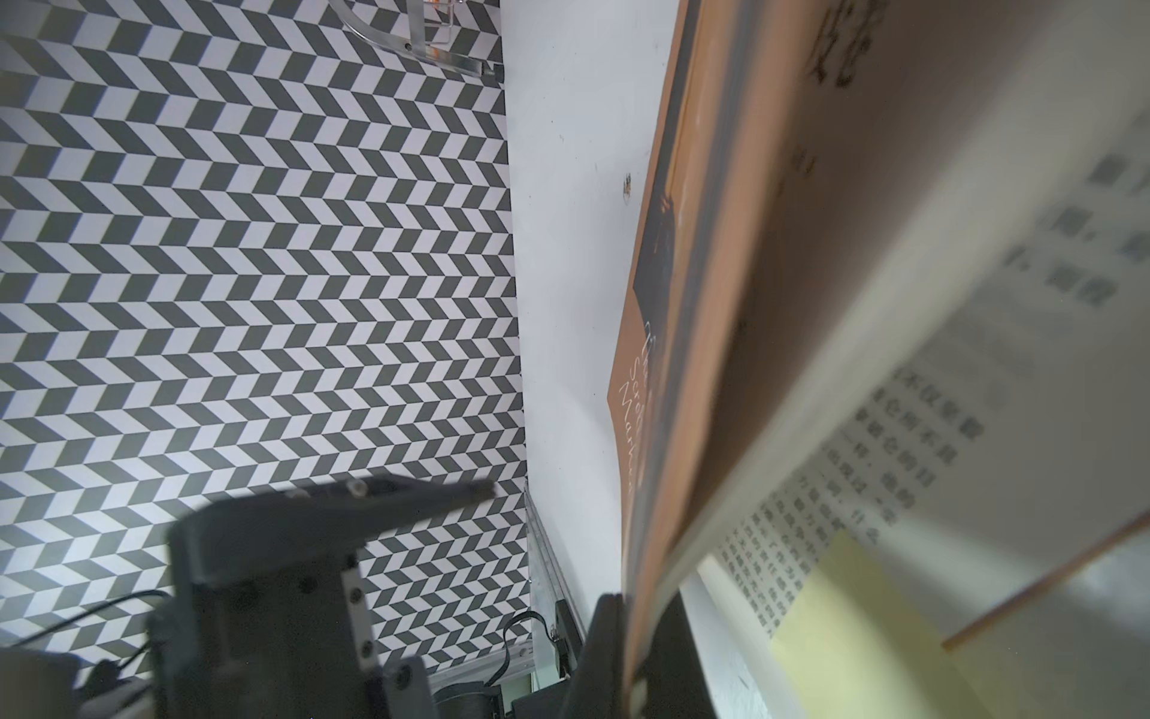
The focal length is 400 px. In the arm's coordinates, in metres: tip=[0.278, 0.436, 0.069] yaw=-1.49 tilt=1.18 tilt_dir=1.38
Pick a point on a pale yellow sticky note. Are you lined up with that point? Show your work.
Pale yellow sticky note: pixel (852, 616)
Where the gripper would land, going straight down: (785, 540)
Error right in the image ≈ 0.023 m
Error up in the image ≈ -0.007 m
Image right, in the arm's axes = (cos(yaw), sin(yaw)) = (cos(-1.49), sin(-1.49)) = (0.081, -0.997)
Image up, in the arm's axes = (-sin(yaw), cos(yaw)) = (0.997, 0.081)
Move = error right × image right + error up × image up = 0.023 × (0.081, -0.997) + (-0.007) × (0.997, 0.081) = (-0.005, -0.023) m
New position = tip + move = (0.278, 0.436) + (-0.005, -0.023) = (0.273, 0.413) m
Length of the move = √((-0.005)² + (-0.023)²) = 0.024 m
Lined up (within 0.02 m)? 0.024 ≥ 0.02, so no
